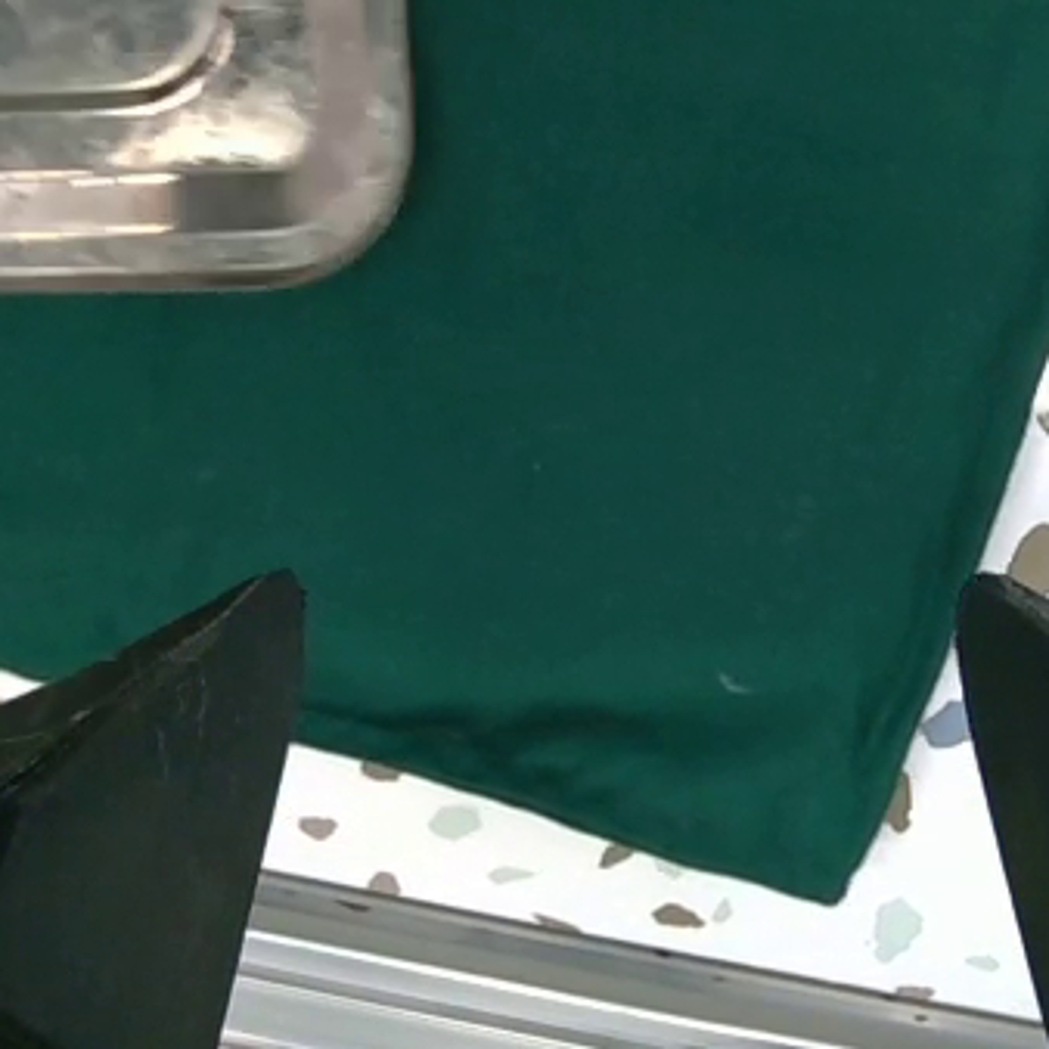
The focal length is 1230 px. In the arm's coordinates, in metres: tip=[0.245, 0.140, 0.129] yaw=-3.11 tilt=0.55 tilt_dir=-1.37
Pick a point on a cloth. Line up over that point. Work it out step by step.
Cloth: pixel (625, 470)
Spot straight below the gripper: (689, 358)
Gap right in the picture ~ -0.014 m
Gap up in the picture ~ -0.027 m
Picture right, in the arm's axes = (cos(yaw), sin(yaw)) = (cos(-3.11), sin(-3.11)) = (-1.000, -0.032)
Picture up, in the arm's axes = (-sin(yaw), cos(yaw)) = (0.032, -1.000)
Move = gap right * picture right + gap up * picture up = -0.014 * (-1.000, -0.032) + (-0.027) * (0.032, -1.000) = (0.013, 0.027) m
New position = tip + move = (0.245, 0.140) + (0.013, 0.027) = (0.258, 0.167) m
Length of the move = sqrt(0.013**2 + 0.027**2) = 0.030 m
Lined up to begin with (within 0.02 m)? 0.030 >= 0.02, so no
